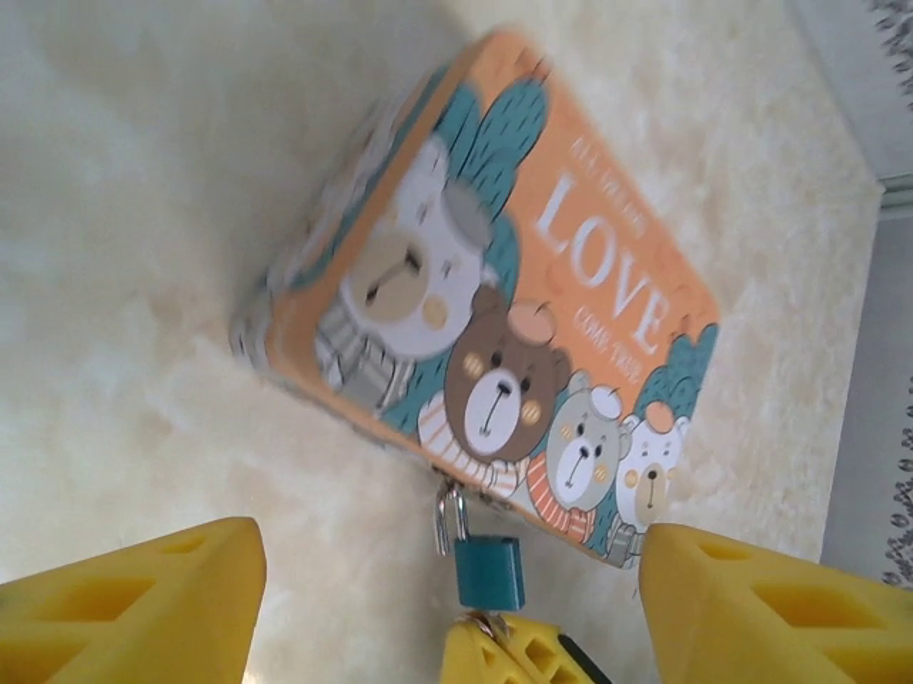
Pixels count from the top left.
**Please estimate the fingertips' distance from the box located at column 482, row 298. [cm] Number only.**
9.0

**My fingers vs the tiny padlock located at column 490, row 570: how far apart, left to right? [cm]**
1.4 right

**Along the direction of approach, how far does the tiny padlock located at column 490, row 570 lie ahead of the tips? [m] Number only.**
0.077

